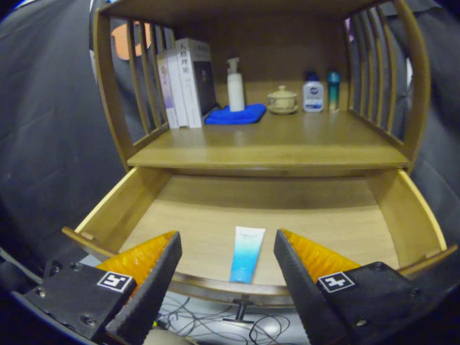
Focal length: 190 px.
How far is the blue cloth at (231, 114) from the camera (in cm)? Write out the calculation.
True size ~ 15.0 cm
Opposite edges: (207, 117), (264, 112)
Apparent size = sqrt((264 - 207)**2 + (117 - 112)**2) = 57 px
Depth = focal length * true size / apparent size = 190 * 15.0 / 57 = 50.0 cm
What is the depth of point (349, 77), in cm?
43.4
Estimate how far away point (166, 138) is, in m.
0.430
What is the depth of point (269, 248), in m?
0.264
